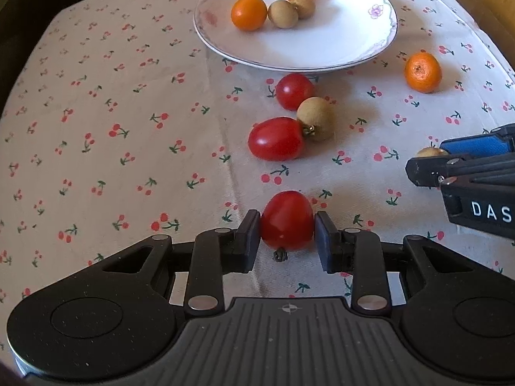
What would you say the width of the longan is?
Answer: 24 millimetres
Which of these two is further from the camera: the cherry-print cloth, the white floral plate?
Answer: the white floral plate
